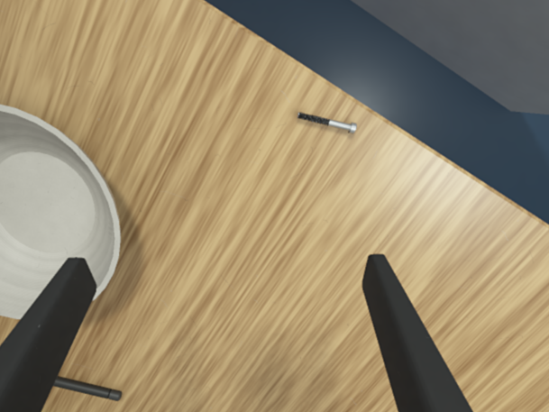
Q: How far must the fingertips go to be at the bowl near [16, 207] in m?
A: 0.187
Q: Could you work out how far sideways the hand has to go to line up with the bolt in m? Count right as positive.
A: 0.046
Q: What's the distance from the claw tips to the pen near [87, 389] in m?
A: 0.231
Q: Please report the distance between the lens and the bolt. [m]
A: 0.193
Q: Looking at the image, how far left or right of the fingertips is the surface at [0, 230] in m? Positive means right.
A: -0.154
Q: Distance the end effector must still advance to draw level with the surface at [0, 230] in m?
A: 0.103
